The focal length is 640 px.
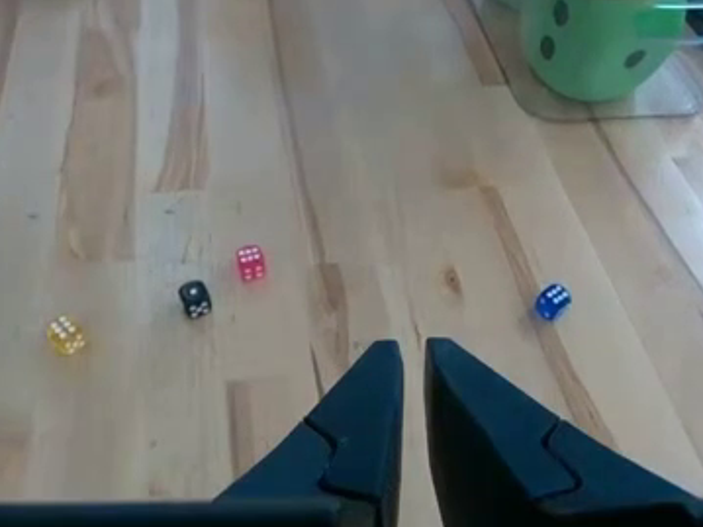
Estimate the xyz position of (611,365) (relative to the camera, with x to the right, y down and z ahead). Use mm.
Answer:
(136, 53, 330)

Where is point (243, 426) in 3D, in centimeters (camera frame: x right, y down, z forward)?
(-5.0, 7.5, 29.7)

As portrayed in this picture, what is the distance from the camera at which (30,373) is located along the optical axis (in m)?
0.306

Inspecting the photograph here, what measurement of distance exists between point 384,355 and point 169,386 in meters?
0.232

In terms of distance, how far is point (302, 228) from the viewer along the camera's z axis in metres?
0.371

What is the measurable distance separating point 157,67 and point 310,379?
263 mm

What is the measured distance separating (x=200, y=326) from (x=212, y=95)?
0.602ft

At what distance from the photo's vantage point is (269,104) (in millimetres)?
434

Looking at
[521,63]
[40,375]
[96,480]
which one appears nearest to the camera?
[96,480]

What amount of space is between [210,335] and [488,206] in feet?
0.602

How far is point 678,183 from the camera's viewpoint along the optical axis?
16.36 inches

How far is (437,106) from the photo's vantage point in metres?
0.445

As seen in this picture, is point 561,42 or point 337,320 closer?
point 337,320

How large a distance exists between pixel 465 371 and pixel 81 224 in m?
0.320

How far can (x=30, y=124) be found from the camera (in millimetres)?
408

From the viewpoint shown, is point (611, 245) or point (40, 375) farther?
point (611, 245)

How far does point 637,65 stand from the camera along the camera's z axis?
1.404 feet

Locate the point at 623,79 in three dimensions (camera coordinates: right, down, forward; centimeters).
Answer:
(18.8, -12.7, 43.7)

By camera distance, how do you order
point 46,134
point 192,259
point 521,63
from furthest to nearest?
1. point 521,63
2. point 46,134
3. point 192,259

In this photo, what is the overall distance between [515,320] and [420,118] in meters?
0.165

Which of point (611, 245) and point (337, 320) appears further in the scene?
point (611, 245)

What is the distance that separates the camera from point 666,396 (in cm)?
32.0

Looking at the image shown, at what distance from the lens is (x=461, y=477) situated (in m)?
0.082
